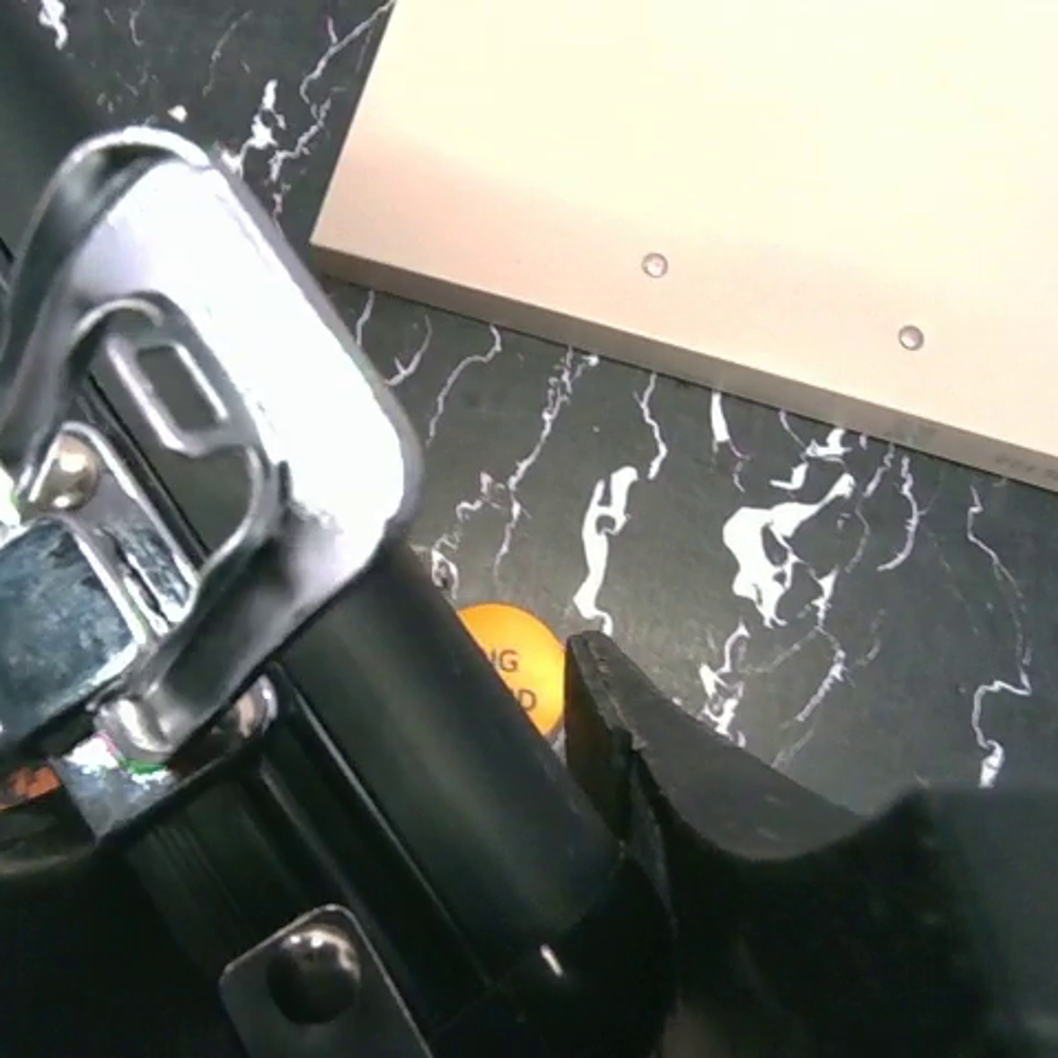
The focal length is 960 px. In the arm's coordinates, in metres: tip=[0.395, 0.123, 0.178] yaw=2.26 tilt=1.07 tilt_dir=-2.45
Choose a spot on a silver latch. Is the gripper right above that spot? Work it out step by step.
Silver latch: at (106, 640)
Where the gripper would land: (445, 651)
Gap right in the image ≈ -0.027 m
Gap up in the image ≈ -0.005 m
Image right, in the arm's axes = (cos(yaw), sin(yaw)) = (cos(2.26), sin(2.26)) = (-0.636, 0.772)
Image up, in the arm's axes = (-sin(yaw), cos(yaw)) = (-0.772, -0.636)
Move = gap right × image right + gap up × image up = -0.027 × (-0.636, 0.772) + (-0.005) × (-0.772, -0.636) = (0.021, -0.018) m
New position = tip + move = (0.395, 0.123) + (0.021, -0.018) = (0.416, 0.105) m
Length of the move = √(0.021² + (-0.018)²) = 0.028 m
Lined up (within 0.02 m)? 0.028 ≥ 0.02, so no
